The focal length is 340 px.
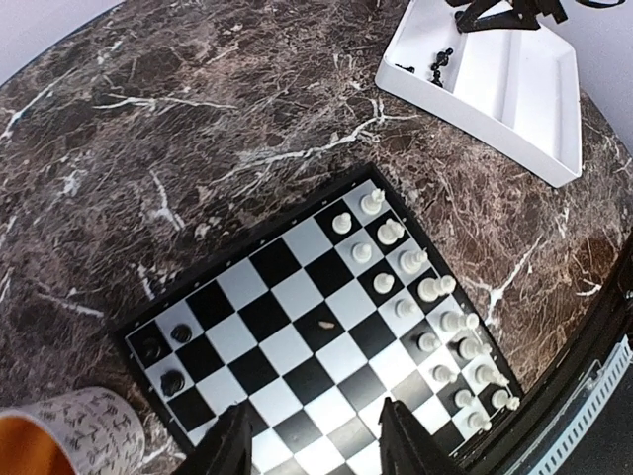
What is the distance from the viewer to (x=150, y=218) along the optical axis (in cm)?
29.2

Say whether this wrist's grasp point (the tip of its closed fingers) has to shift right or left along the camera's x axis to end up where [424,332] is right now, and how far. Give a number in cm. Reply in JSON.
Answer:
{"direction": "right", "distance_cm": 9.7}

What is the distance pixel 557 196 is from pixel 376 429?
340 millimetres

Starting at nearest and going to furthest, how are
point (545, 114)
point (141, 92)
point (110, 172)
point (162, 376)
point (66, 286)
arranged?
point (162, 376) < point (66, 286) < point (110, 172) < point (141, 92) < point (545, 114)

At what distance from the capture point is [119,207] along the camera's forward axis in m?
0.291

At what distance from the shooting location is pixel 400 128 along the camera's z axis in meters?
0.336

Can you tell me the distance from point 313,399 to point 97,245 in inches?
9.43

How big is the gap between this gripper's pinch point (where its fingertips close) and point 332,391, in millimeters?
178

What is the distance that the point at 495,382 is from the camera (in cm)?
26.1

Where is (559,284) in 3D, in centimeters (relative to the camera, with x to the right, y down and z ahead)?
(28.7, 5.2, 31.3)

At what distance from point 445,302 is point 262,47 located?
1.094ft

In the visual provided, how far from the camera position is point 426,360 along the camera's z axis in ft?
0.875

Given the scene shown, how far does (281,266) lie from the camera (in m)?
0.276

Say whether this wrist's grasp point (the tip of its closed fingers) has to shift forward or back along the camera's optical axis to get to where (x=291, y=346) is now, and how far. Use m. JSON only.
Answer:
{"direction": "forward", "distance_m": 0.169}

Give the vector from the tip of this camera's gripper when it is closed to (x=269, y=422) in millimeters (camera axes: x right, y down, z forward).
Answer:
(-33, 93, 153)

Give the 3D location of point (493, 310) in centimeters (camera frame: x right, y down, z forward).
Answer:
(18.4, 7.1, 29.9)

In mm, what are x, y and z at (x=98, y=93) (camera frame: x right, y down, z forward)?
(-243, -169, 317)

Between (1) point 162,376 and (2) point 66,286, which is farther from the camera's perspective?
(2) point 66,286

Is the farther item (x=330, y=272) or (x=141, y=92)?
(x=141, y=92)

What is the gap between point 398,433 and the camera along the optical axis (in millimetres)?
76

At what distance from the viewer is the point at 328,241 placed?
0.284 m

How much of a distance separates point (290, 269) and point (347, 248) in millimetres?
51

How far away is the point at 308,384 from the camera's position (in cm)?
25.5

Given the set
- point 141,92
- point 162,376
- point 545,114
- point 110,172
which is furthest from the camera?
point 545,114

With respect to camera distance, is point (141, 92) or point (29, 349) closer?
point (29, 349)

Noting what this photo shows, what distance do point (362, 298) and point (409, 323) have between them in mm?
47

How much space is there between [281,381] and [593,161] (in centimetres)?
50.4
